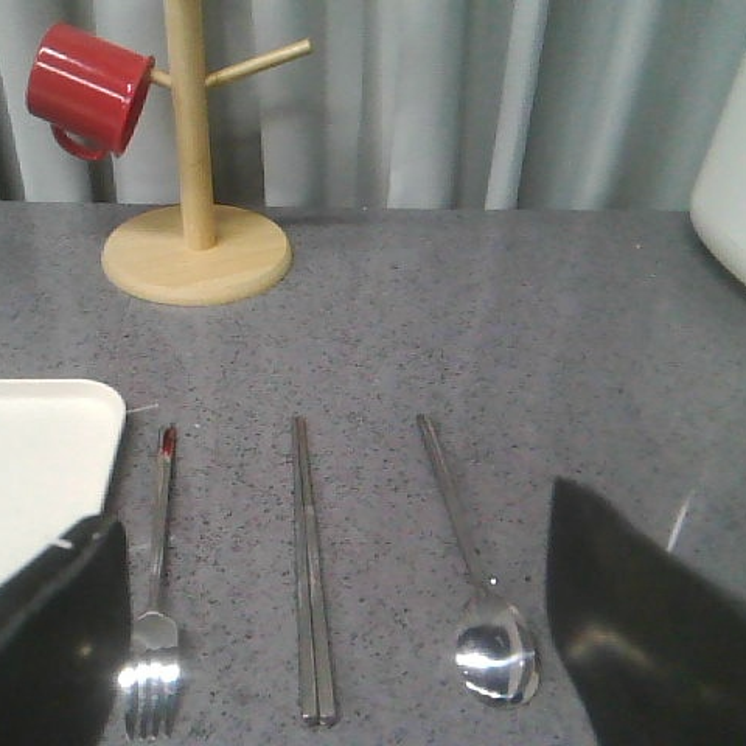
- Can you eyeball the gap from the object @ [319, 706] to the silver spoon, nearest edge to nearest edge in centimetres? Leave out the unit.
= 5.5
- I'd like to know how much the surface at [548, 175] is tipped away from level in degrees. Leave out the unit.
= 86
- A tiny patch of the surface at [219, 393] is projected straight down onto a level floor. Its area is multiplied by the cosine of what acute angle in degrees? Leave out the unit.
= 0
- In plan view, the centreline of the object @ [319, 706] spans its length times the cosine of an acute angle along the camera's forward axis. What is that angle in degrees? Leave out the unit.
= 11
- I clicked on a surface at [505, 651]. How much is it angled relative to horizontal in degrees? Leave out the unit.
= 2
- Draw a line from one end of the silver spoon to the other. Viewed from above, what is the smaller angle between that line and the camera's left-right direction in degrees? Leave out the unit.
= 84
